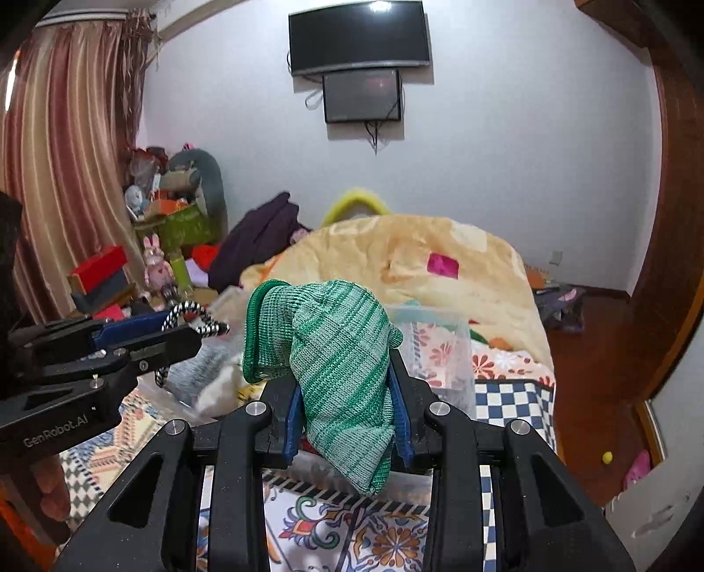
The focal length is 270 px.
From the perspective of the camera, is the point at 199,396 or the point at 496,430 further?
the point at 199,396

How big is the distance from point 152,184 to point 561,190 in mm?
2556

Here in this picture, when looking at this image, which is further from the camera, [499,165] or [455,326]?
[499,165]

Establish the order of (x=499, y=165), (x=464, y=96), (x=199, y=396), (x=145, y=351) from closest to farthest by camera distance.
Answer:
(x=145, y=351) → (x=199, y=396) → (x=464, y=96) → (x=499, y=165)

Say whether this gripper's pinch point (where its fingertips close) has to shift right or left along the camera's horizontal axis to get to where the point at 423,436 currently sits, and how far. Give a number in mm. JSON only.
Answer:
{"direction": "right", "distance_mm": 23}

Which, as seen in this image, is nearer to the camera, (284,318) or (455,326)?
(284,318)

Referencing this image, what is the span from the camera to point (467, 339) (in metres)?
0.202

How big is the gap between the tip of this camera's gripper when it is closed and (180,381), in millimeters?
135

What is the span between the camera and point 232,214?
170.9 cm

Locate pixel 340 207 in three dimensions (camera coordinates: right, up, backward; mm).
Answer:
(-18, 484, -1505)

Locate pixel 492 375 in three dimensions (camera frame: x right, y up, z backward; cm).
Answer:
(16.1, -9.0, -25.3)

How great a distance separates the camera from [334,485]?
0.164m

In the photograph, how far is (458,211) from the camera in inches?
54.52

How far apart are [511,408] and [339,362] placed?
218mm

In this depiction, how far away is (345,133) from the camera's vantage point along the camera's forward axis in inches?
51.36

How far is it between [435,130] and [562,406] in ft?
4.712

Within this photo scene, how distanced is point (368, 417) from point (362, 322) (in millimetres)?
37

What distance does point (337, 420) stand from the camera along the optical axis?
8.8 centimetres

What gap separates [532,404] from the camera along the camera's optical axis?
0.667ft

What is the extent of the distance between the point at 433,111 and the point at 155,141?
198.2 centimetres

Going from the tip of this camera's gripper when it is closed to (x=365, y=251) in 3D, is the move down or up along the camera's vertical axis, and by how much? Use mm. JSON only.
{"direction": "up", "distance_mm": 149}

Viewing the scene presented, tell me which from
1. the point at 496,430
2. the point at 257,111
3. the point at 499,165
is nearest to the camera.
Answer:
the point at 496,430

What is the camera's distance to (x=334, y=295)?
112mm

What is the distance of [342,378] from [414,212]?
149.9 cm

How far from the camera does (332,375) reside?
0.301 ft

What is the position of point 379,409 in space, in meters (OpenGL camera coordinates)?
(0.013, -0.043, -0.092)

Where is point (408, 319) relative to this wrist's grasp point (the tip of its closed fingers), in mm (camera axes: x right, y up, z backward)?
(60, 10, -124)
